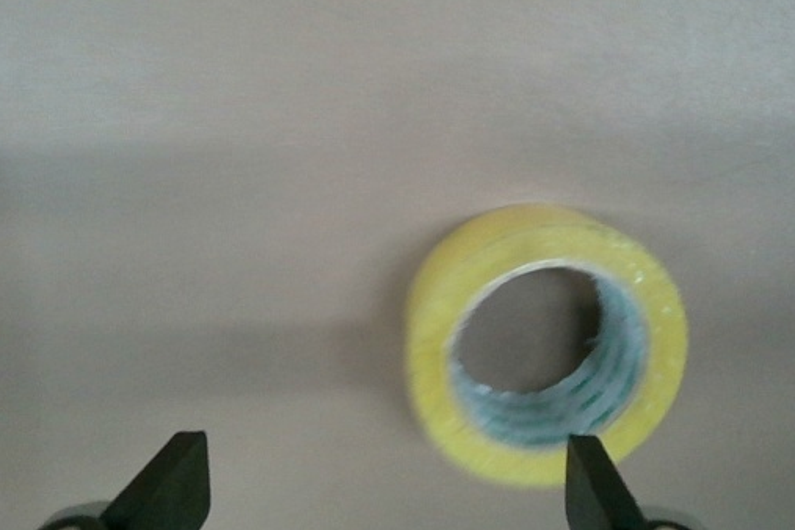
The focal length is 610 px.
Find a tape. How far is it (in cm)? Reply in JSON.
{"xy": [505, 436], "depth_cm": 25.0}
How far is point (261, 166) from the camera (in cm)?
26.1
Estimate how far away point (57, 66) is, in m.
0.250
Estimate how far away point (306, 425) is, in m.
0.286
